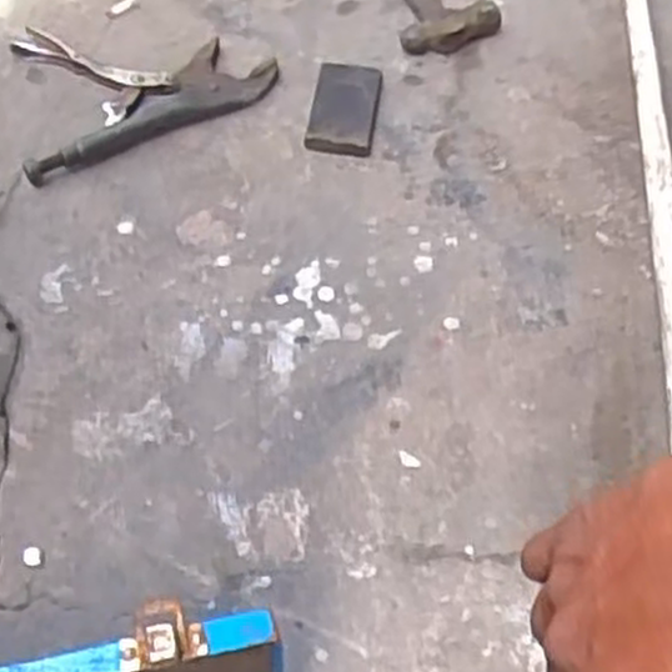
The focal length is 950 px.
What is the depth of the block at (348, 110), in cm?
79.0
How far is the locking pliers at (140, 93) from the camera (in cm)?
80.2
